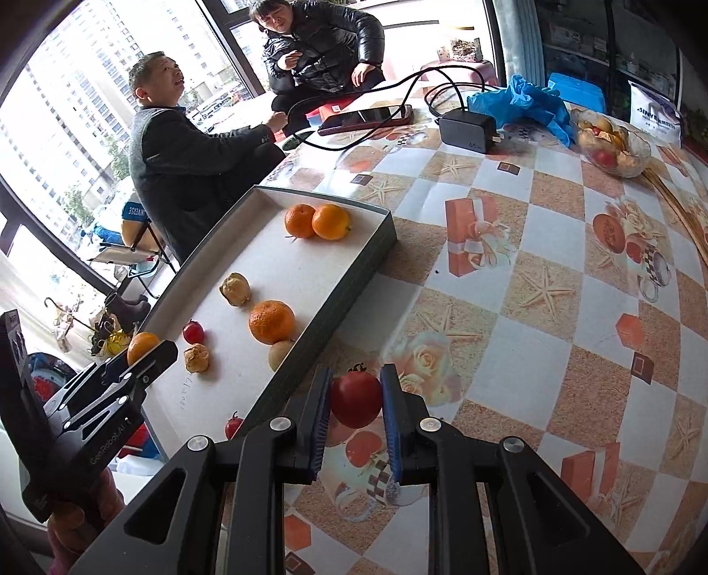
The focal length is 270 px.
Question: Tell me: pixel (550, 393) or pixel (526, 263), which is nearer the camera?
Answer: Pixel (550, 393) sits closer.

Question: How far does pixel (411, 293) lie from the point of view of this shot? Round it.
Answer: Estimated at 21 cm.

Question: quick q: pixel (348, 185) under 20 cm from the cam? Yes or no?
Answer: no

